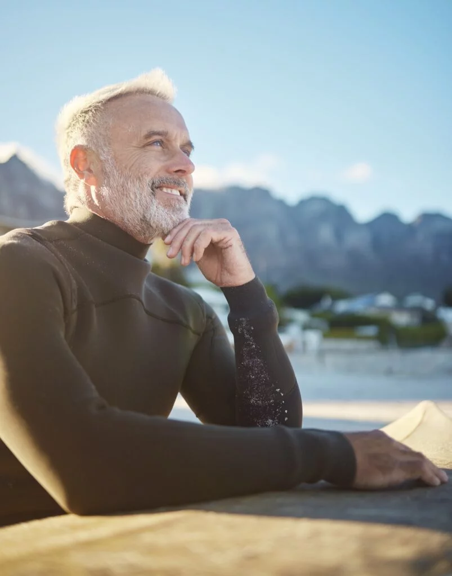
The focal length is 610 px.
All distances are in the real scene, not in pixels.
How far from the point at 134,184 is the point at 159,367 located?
0.72m

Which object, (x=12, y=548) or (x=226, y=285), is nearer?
(x=12, y=548)

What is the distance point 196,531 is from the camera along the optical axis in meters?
1.32

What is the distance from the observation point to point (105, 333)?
1.97 meters

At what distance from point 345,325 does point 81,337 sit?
36.6 m

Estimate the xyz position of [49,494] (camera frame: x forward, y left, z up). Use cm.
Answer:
(186, 54, -63)

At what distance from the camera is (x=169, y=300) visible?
94.7 inches

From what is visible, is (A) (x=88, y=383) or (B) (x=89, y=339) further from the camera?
(B) (x=89, y=339)

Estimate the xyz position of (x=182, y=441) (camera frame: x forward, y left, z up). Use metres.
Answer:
(1.47, 0.10, -0.37)

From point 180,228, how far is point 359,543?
1.31m

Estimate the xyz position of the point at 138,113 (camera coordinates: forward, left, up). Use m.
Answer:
(2.40, 0.34, 0.69)

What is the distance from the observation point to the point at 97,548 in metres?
1.25

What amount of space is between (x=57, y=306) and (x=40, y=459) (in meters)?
0.44

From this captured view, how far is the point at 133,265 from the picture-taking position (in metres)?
2.21

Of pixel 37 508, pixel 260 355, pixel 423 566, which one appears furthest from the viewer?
pixel 260 355

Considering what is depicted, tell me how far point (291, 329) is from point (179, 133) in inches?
1227

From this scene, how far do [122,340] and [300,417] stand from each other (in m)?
0.77

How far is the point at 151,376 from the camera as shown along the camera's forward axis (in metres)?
2.10

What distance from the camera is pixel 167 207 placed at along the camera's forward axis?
2.34 metres

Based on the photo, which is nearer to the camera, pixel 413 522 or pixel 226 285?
pixel 413 522

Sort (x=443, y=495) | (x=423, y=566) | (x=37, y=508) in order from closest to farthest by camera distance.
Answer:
(x=423, y=566)
(x=443, y=495)
(x=37, y=508)

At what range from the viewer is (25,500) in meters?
1.87

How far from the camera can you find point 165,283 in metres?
2.50
